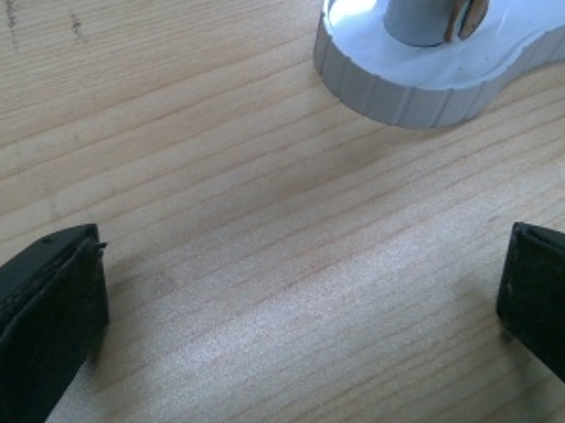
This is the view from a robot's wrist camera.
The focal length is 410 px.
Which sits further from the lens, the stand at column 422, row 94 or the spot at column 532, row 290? the stand at column 422, row 94
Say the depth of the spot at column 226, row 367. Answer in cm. approximately 9.0 cm
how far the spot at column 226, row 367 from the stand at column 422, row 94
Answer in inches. approximately 3.4 in
